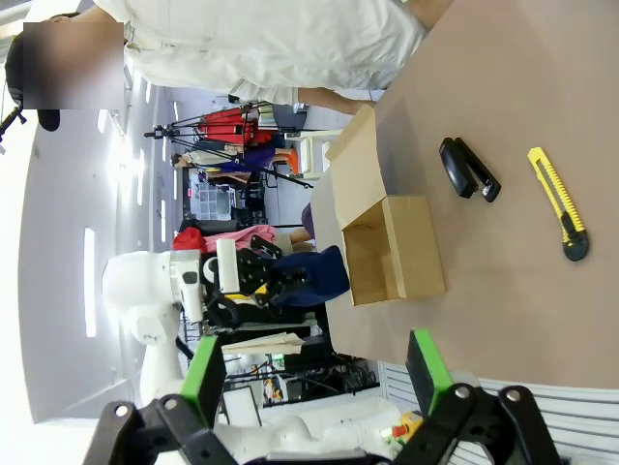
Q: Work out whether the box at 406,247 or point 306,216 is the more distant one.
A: Point 306,216, it's more distant.
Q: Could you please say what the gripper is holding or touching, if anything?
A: Nothing; it's open and empty.
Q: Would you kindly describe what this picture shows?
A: The sideways picture shows a brown table with an open cardboard box, a black stapler and a yellow cutter, with a person in a white shirt beside it, an open gripper at the edge, and a white robot arm and a cluttered room in the background.
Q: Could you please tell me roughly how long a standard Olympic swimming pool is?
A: A standard Olympic swimming pool is 50 metres long.
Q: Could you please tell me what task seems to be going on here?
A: A robot seems to be getting ready to handle items on a table, perhaps to pack them.
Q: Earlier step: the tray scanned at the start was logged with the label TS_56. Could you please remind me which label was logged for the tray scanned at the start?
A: TS_56
